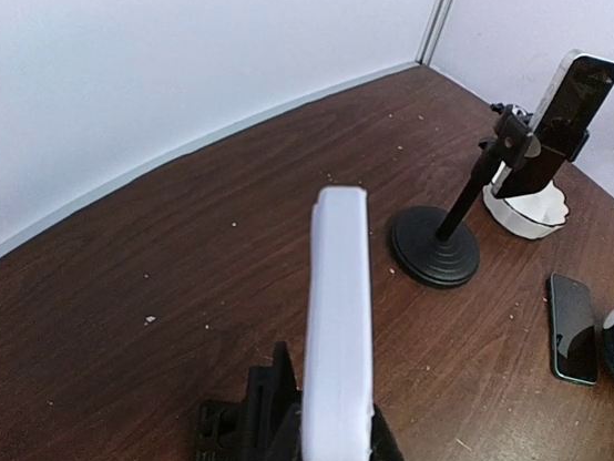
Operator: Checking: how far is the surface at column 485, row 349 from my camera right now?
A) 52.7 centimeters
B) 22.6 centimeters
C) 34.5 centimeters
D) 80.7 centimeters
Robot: C
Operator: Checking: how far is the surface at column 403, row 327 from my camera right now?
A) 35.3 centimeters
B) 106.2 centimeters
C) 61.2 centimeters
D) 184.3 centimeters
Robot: A
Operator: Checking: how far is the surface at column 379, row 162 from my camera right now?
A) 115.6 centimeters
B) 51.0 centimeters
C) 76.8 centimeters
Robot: B
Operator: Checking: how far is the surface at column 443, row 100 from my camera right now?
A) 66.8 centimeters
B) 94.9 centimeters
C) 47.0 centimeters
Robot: A
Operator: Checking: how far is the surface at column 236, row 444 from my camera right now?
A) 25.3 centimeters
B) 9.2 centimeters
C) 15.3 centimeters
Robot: A
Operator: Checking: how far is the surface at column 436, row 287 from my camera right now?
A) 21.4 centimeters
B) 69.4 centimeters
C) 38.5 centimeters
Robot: C
